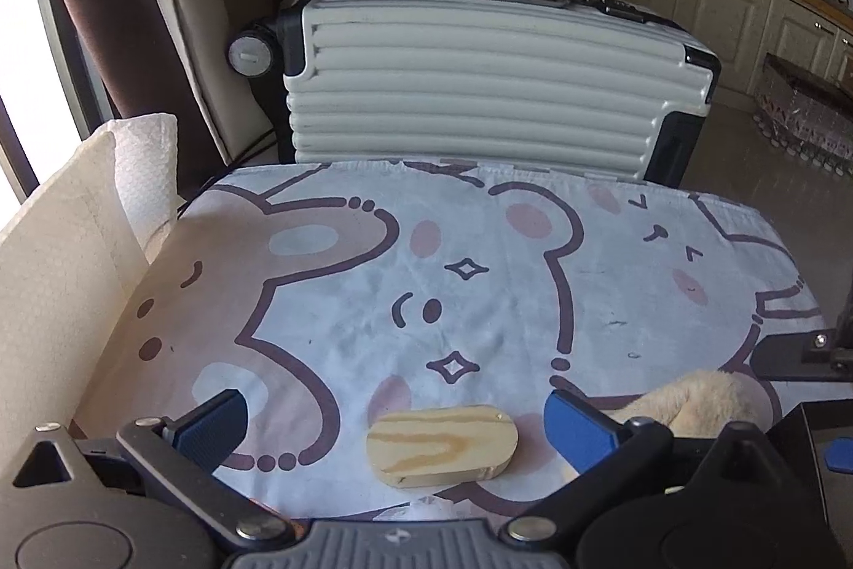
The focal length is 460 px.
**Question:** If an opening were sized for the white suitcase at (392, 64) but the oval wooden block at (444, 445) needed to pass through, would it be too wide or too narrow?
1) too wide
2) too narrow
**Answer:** 1

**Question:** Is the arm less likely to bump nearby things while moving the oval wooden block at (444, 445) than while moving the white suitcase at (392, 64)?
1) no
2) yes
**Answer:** 2

